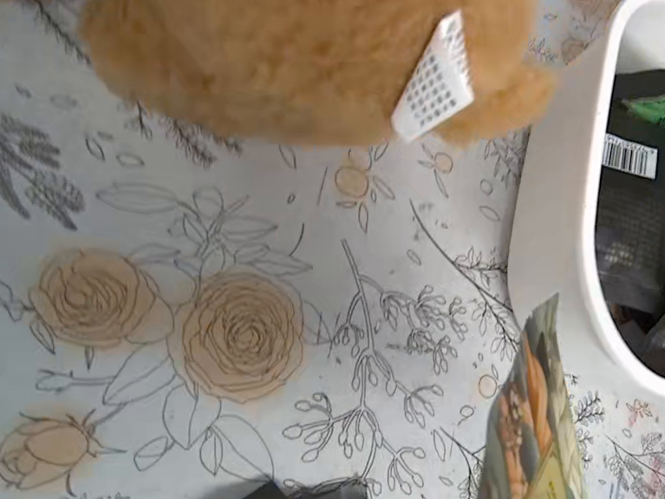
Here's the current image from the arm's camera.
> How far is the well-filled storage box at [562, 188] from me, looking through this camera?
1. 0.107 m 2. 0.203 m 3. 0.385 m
2.
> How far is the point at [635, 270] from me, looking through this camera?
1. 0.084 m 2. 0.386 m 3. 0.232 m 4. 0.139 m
3.
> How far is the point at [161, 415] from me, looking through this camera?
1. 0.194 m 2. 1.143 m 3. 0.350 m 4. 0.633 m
1.
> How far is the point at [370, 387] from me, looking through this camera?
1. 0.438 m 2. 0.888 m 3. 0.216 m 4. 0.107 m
3.
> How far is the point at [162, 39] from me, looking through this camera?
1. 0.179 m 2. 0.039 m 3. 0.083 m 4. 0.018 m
1.
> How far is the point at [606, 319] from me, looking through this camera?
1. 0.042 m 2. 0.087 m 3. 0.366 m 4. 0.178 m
4.
